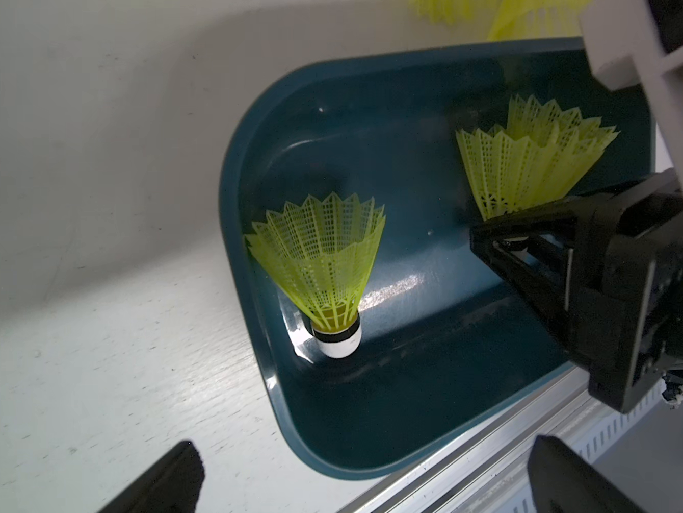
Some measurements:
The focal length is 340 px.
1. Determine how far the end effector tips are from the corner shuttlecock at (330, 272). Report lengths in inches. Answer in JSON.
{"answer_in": 2.7}
